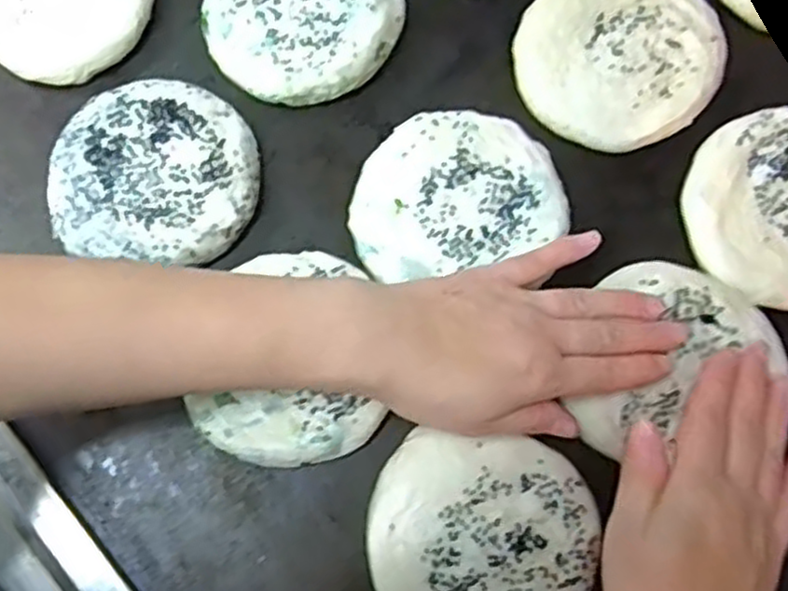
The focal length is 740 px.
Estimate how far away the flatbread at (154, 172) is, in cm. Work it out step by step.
Edges: (47, 172), (260, 172)
Actual size ≈ 12.7 cm
Apparent size = 260 - 47 = 213 px
Distance = focal length · actual size / apparent size = 740 · 12.7 / 213 = 44.1 cm
